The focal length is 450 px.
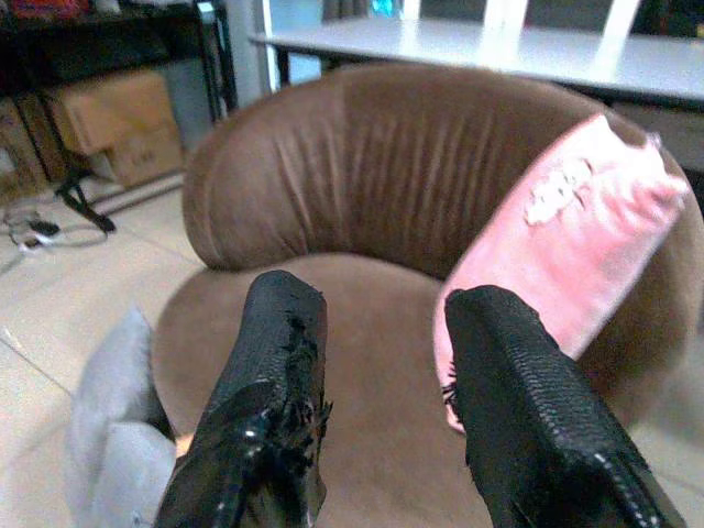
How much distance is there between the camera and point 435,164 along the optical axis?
2.718ft

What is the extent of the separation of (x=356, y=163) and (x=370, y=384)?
44.2 centimetres

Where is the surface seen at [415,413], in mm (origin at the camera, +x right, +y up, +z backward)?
(81, -204, -599)

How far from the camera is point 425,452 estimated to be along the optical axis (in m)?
0.56

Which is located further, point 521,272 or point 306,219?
point 306,219

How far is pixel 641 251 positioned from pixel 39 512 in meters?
1.14

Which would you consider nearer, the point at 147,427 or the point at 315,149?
the point at 147,427

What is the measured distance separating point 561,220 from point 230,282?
0.61 metres

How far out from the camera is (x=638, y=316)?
1.767 ft

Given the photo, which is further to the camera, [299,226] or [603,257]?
[299,226]

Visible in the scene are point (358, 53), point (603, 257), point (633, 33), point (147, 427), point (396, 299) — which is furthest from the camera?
point (633, 33)

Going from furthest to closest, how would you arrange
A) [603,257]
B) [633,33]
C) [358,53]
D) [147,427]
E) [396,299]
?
[633,33] > [358,53] > [396,299] > [147,427] > [603,257]

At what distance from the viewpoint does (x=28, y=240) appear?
1548 millimetres

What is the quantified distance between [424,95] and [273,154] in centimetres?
30.8

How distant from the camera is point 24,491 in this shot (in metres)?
0.93

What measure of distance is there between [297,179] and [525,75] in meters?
0.49

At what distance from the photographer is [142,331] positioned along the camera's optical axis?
0.81m

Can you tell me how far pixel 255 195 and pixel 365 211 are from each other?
0.22 metres

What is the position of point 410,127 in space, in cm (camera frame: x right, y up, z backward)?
(10.7, 25.4, -84.4)

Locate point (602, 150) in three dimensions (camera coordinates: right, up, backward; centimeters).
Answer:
(27.5, 12.4, -49.5)

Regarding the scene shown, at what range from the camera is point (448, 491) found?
524mm

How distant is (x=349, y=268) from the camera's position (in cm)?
90.2

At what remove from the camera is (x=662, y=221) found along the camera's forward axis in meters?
0.39
